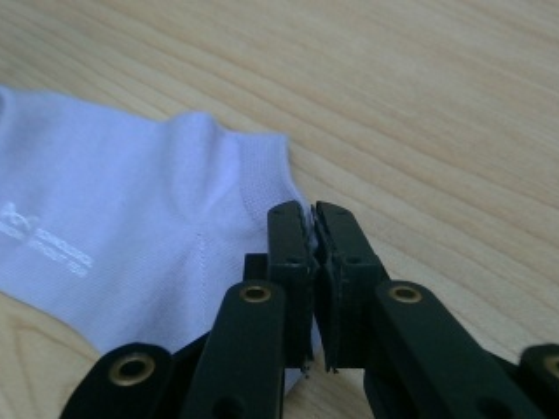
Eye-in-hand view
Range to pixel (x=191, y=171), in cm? 12.0 cm
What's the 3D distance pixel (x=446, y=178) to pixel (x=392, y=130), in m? 0.028 m
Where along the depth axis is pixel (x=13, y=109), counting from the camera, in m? 0.153 m
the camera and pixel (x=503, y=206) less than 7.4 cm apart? No
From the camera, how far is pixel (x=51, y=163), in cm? 14.7 cm
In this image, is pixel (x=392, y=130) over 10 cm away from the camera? Yes
